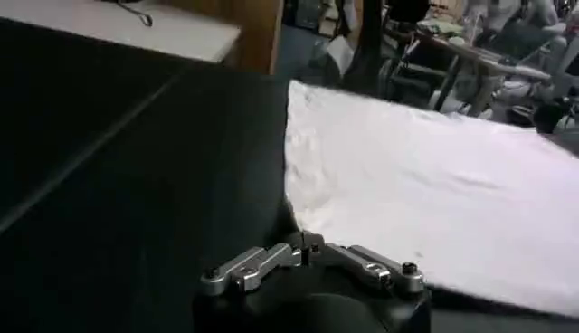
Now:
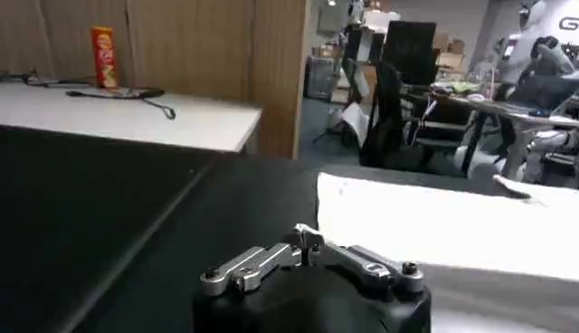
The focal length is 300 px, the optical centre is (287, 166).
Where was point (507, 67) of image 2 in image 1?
[496, 12]
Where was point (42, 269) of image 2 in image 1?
[43, 129]
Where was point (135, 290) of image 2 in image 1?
[121, 150]
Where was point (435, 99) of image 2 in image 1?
[418, 39]
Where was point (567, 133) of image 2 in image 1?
[531, 85]
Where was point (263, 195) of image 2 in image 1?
[232, 98]
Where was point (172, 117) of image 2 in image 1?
[148, 24]
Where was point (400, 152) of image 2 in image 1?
[375, 89]
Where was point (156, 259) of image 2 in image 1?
[137, 132]
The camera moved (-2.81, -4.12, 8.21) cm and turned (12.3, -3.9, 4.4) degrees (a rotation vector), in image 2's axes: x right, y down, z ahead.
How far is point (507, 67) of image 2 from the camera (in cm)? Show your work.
Same point in image 1: (496, 12)
Lens distortion: small
Corrected for the turn = (496, 12) rotated by (-12.3, 3.9, -4.4) degrees = (498, 66)
Parallax in x = 498 − 507 = -9 px, too small to triangulate
Estimated depth ≈ 263.8 cm
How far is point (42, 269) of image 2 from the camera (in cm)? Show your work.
Same point in image 1: (43, 129)
Lens distortion: small
Corrected for the turn = (43, 129) rotated by (-12.3, 3.9, -4.4) degrees = (75, 211)
Parallax in y = 211 − 269 = -58 px
Pixels from centre = 211 − 166 = 45 px
Depth = (focal length × move down − pixels from centre × move ahead) ÷ parallax = (300 × (-4.12) − 45 × 8.21) ÷ (-58) = (-1236 − 369.45) ÷ (-58) = -1605.45 ÷ (-58) = 27.7 cm
